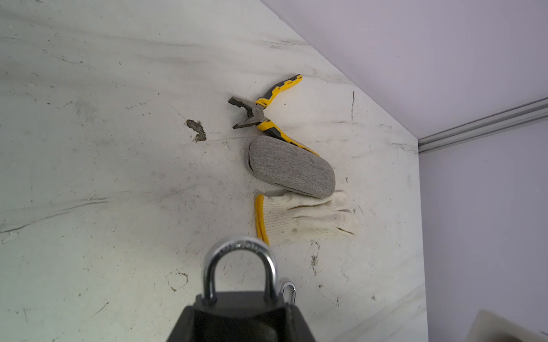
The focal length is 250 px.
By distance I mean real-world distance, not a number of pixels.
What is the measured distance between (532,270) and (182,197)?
25.81 inches

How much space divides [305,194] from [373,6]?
1.100 feet

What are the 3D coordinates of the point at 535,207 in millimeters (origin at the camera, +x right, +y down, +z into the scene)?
(508, 70, 565)

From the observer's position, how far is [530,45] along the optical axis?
50.4 cm

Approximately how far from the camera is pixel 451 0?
0.45m

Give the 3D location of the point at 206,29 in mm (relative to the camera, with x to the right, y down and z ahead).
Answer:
(-100, -191, 360)

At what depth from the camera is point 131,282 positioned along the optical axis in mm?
229

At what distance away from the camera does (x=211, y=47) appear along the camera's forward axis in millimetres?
358

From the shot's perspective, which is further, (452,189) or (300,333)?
(452,189)

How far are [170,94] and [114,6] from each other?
112 millimetres

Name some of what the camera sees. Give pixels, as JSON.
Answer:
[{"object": "padlock shackle", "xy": [241, 244]}]

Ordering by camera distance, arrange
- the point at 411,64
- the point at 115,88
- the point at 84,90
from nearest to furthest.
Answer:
the point at 84,90, the point at 115,88, the point at 411,64

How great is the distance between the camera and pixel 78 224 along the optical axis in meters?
0.21

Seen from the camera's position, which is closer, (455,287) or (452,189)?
(455,287)

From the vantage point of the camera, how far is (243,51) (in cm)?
39.8

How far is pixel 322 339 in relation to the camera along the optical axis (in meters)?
0.37

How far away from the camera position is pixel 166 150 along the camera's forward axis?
28.3 centimetres

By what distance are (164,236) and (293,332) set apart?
8.73 inches
